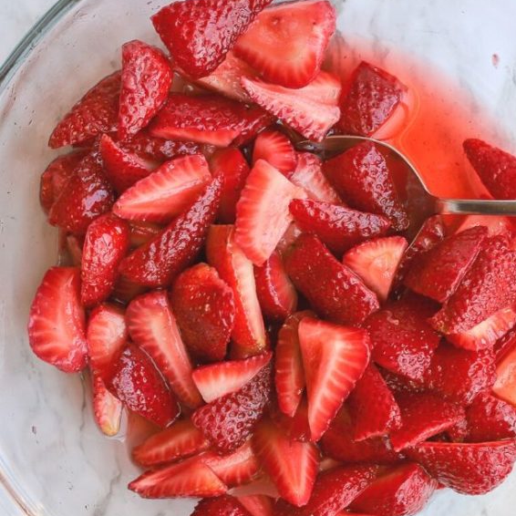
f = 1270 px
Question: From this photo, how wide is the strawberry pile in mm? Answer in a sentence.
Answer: The strawberry pile measures 182 mm across.

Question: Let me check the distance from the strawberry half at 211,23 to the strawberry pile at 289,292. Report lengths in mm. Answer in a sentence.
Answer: The 3D distance between the strawberry half at 211,23 and the strawberry pile at 289,292 comes to 91 mm.

